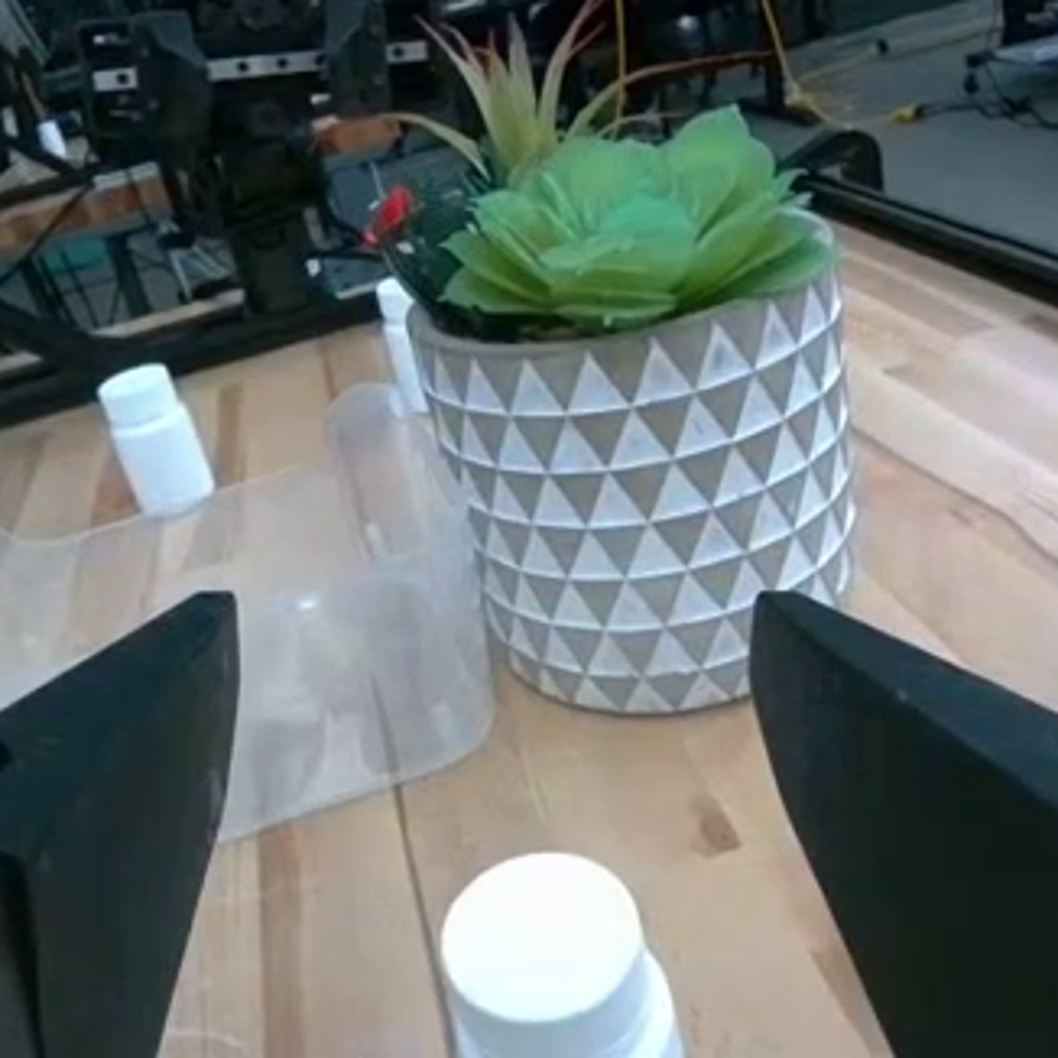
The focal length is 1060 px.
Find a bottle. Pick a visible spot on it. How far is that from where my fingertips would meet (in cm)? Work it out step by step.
Where the fingertips would meet: pixel (522, 649), depth ≈ 10.9 cm
Bottle: pixel (543, 962), depth ≈ 18.4 cm
Forward = object depth - fingertip depth = 18.4 - 10.9 = 7.5 cm
Right of the fingertips ≈ 1.1 cm
Down from the fingertips ≈ 6.8 cm
Total distance = √(forward² + right² + down²) = √(7.5² + 1.1² + 6.8²) = 10.2 cm
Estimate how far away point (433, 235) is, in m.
0.313
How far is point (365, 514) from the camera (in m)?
0.484
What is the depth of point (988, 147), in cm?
354.2
